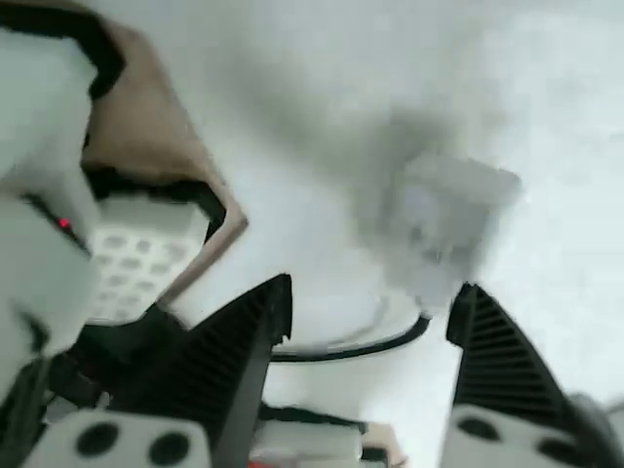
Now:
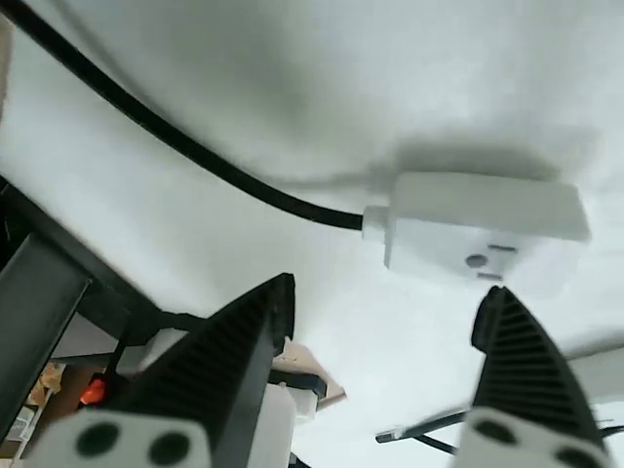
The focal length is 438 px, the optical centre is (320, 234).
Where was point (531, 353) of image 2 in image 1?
on the gripper
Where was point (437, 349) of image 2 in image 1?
hidden
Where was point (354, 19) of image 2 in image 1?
[522, 232]
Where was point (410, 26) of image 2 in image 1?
[558, 235]
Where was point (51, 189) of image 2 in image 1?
hidden
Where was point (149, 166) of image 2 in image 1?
[317, 316]
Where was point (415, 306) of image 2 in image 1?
hidden
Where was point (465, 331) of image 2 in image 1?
hidden
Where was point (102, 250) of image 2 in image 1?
hidden
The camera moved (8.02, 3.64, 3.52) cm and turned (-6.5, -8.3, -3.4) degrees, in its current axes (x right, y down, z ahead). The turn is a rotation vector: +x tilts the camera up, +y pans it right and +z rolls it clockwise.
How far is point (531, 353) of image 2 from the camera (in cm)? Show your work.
Same point in image 1: it moves with the camera, so can't triangulate
Depth by eye: about 9.6 cm
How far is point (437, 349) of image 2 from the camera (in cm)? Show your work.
Same point in image 1: hidden, so can't triangulate
Depth by eye: about 20.2 cm
